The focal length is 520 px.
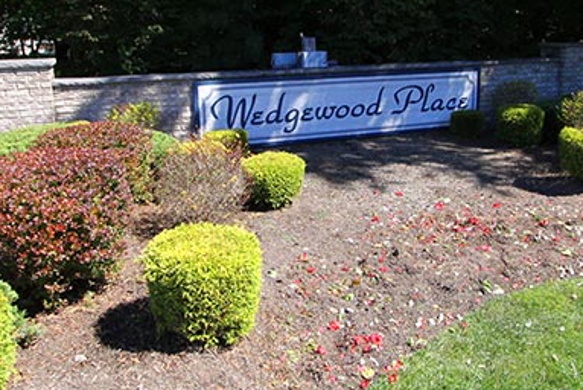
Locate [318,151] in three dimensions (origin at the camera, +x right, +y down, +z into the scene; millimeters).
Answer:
(423, -674, 7698)

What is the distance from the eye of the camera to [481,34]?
1038 centimetres

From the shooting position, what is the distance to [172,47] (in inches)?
389

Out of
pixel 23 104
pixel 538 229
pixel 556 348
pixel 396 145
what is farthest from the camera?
pixel 396 145

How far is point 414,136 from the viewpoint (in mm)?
8637

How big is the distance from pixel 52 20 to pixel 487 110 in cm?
797

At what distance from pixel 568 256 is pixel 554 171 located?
2.51 metres

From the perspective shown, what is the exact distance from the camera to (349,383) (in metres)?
3.07

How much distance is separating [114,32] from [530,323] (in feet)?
27.8

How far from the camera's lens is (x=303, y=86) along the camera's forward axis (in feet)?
25.6

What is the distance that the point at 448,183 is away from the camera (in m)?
6.18

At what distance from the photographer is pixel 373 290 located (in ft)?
12.8

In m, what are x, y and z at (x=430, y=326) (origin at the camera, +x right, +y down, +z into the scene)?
(0.92, 0.84, 3.53)

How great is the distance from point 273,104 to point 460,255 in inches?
164

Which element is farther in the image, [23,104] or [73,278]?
[23,104]

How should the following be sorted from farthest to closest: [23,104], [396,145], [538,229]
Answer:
1. [396,145]
2. [23,104]
3. [538,229]

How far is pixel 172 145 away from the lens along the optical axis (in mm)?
5628

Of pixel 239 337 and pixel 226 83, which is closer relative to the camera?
pixel 239 337

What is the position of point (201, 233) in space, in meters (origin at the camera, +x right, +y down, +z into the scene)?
(-0.56, 0.23, 3.47)

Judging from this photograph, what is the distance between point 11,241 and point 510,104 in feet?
26.4

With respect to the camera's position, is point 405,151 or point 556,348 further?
point 405,151

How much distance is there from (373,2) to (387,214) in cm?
580

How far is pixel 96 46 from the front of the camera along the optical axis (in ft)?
31.1
